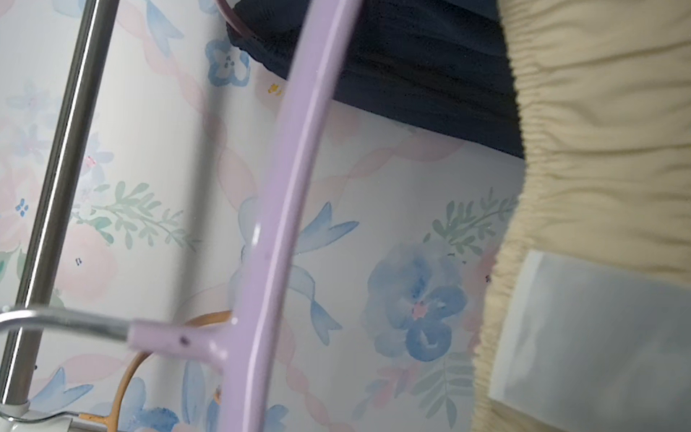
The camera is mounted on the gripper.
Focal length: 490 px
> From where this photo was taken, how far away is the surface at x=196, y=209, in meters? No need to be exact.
Approximately 0.58 m
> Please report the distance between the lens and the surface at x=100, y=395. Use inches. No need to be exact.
Approximately 22 in
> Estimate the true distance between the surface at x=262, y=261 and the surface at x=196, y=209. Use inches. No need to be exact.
Approximately 21 in
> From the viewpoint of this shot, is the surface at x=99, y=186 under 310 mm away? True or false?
False
